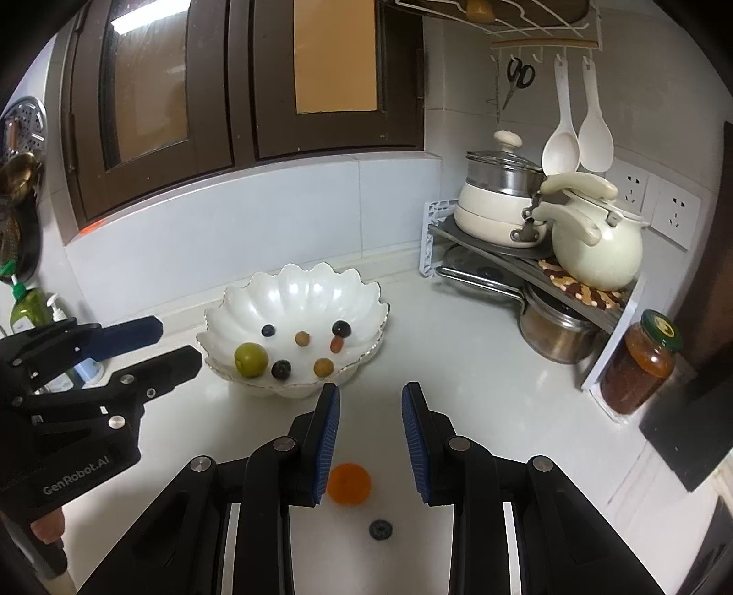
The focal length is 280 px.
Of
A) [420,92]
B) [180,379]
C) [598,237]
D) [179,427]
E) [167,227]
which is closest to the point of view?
[180,379]

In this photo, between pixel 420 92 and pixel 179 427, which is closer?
pixel 179 427

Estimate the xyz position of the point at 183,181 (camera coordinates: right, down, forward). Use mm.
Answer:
(-340, -243, 391)

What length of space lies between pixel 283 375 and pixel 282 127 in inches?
16.86

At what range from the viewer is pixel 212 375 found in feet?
1.25

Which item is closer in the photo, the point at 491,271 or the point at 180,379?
the point at 180,379

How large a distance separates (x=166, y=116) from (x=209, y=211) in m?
0.23

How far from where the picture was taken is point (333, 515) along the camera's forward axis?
0.762 ft

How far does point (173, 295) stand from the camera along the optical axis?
1.438ft

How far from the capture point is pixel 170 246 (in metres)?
0.39

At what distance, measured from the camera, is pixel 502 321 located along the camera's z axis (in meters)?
0.47

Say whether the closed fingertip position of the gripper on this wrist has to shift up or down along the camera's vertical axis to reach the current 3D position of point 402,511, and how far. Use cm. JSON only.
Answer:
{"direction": "down", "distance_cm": 16.3}

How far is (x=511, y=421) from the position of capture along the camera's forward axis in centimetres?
31.3

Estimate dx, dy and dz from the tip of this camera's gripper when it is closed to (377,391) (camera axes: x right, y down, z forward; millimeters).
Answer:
(8, 65, 236)

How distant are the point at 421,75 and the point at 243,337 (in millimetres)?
626

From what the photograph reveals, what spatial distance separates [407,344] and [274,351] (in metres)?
0.21

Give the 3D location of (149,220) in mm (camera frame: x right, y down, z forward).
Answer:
(-370, -158, 346)

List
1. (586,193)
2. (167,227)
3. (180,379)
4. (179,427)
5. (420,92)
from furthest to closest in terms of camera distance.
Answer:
(420,92), (167,227), (179,427), (586,193), (180,379)

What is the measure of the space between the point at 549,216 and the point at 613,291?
15.4 centimetres

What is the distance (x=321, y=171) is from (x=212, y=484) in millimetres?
484

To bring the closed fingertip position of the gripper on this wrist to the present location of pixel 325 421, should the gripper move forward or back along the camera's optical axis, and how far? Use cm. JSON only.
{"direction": "back", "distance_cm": 3.9}

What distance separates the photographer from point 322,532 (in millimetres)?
216

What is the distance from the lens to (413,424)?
92 mm

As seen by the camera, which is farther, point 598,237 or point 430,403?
point 430,403

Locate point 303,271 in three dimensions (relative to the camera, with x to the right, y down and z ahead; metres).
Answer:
(-0.122, -0.078, 0.503)

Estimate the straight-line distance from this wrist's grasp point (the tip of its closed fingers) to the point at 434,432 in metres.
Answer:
0.05

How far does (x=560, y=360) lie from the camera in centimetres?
37.8
